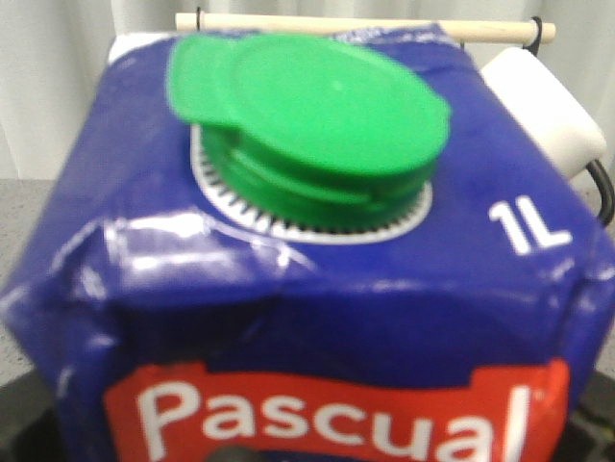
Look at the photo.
<question>distance camera the spot at pixel (289,429)</question>
<answer>Its depth is about 74mm.</answer>
<question>Is the spot at pixel (90,220) less than 30mm from the camera?</question>
<answer>no</answer>
<question>The spot at pixel (465,54) and the spot at pixel (289,429): distance?</question>
<answer>roughly 87mm</answer>
<question>Is it more than 100mm from the camera to the spot at pixel (240,419)?</question>
<answer>no</answer>
<question>Give the 3D distance separating the spot at pixel (214,198) and the spot at pixel (240,419).</question>
<answer>Around 34mm.</answer>
<question>Seen from the camera, which is farther off, the spot at pixel (465,54) or the spot at pixel (214,198)?</question>
<answer>The farther one is the spot at pixel (465,54).</answer>
